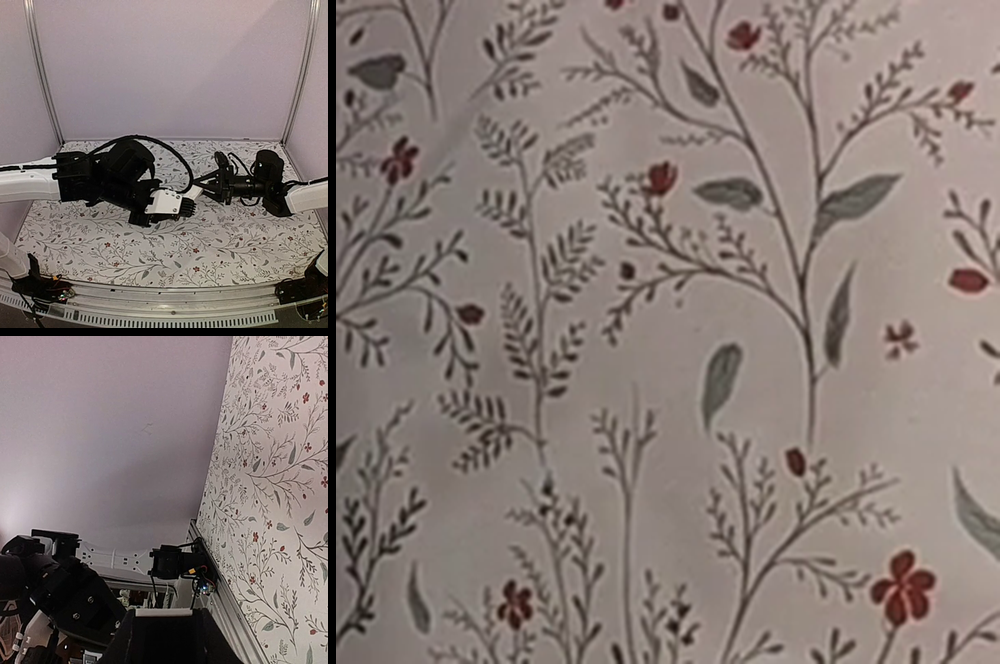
**Question:** Camera-to-floral cloth located at 913,199 range in m?
**Answer:** about 0.322 m

**Question:** 0.2 m: is the point at 775,635 farther than that from the camera?
**Answer:** yes

**Question:** Please report the distance between the lens and the point at 669,232. (in m)
**Answer:** about 0.356 m

**Question:** Report the depth value at the point at 994,146. (in m)
**Answer:** about 0.316 m

**Question:** So how far away from us is the point at 646,554 in this picture in m?
**Answer:** about 0.325 m

